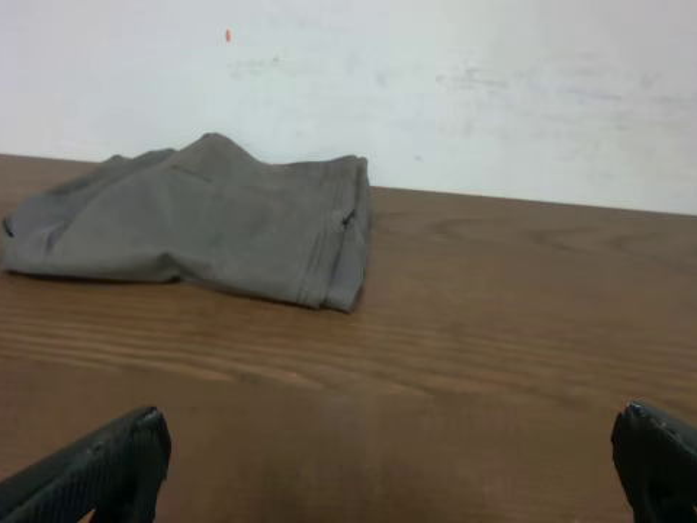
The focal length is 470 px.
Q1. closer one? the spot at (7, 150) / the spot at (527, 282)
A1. the spot at (527, 282)

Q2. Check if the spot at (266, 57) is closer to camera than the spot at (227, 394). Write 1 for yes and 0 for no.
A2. 0

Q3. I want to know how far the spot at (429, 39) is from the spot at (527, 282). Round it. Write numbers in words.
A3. twenty-eight centimetres

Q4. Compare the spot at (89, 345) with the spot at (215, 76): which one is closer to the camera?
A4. the spot at (89, 345)

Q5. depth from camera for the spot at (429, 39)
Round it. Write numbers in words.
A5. fifty centimetres

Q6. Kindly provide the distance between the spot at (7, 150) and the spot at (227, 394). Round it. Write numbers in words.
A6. fifty-three centimetres

